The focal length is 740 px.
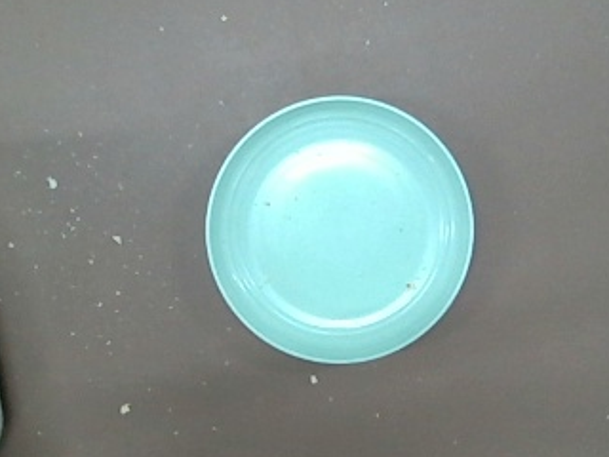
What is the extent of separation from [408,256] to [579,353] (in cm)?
15.9

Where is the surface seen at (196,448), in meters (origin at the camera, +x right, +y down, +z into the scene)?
(-0.086, 0.176, 0.585)

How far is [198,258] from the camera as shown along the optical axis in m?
0.576

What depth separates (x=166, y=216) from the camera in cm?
57.4

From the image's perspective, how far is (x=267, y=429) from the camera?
1.914 feet

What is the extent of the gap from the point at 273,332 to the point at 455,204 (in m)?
0.168

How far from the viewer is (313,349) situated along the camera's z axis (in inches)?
22.17

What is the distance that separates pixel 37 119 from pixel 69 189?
0.191 ft

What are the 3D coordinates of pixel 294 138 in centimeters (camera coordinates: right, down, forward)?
(-0.8, -6.7, 55.7)

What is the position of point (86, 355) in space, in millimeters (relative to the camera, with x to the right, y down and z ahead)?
(-172, 100, 581)

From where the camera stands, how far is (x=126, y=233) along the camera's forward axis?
57.5 cm

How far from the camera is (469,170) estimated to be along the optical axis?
568 mm

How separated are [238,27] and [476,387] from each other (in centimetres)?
33.5

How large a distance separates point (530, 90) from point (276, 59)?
0.637 ft

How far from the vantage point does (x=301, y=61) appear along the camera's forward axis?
564mm

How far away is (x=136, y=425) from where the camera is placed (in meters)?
0.585

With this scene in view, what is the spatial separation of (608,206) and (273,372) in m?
0.292

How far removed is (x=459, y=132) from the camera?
0.566 meters
